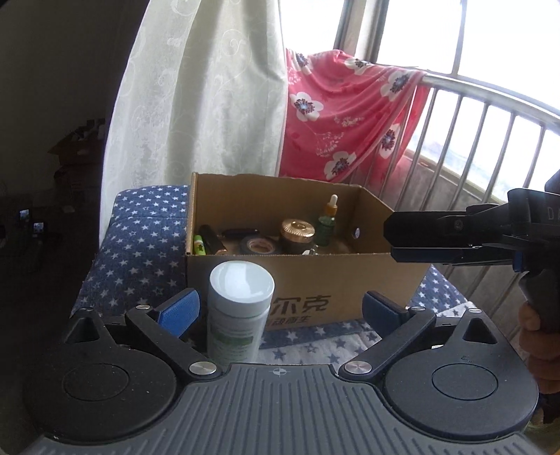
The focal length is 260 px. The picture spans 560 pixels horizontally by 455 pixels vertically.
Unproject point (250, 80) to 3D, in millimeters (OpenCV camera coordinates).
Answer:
(-136, -662, 1018)

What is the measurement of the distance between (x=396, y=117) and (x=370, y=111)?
5.78 inches

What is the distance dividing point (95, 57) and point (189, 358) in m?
1.809

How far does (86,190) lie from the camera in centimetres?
106.9

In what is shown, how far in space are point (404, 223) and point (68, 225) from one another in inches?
57.18

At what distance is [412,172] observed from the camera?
1199 millimetres

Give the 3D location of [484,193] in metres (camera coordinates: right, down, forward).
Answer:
(0.840, -0.155, 0.836)

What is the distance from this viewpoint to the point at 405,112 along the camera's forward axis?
45.33 inches

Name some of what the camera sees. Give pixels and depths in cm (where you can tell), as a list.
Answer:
- red floral cloth (346, 119): 134.0 cm
- white curtain (199, 105): 86.1 cm
- cardboard box (315, 277): 25.2 cm
- window railing (503, 147)
- white pill bottle (238, 312): 18.0 cm
- blue starred cloth (139, 242): 37.0 cm

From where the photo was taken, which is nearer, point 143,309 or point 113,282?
point 143,309

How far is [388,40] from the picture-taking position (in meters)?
1.391

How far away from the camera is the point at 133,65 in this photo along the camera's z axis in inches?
14.13

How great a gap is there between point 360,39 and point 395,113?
2.863 feet

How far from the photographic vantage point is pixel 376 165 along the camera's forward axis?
142.9 centimetres

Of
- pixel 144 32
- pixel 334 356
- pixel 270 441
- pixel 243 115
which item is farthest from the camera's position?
pixel 243 115

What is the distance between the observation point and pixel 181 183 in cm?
100.9

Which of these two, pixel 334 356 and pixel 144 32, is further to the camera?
pixel 144 32

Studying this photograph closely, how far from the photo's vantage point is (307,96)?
4.792 ft
